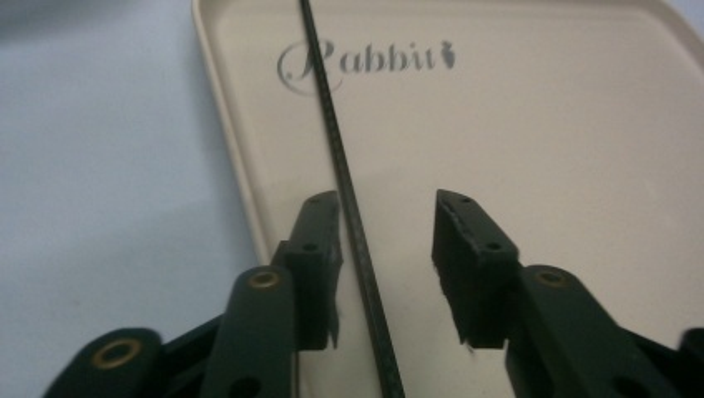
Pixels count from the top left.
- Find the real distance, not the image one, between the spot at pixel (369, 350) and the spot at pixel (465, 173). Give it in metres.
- About 0.090m.
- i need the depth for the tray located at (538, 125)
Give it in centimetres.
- It's 19.6cm away.
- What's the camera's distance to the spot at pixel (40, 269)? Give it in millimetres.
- That's 102mm.
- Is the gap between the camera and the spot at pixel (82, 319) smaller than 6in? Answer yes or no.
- Yes.
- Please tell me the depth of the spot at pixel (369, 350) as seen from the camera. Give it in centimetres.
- Maybe 11.8cm.
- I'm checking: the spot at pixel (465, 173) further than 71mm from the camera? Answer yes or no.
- Yes.
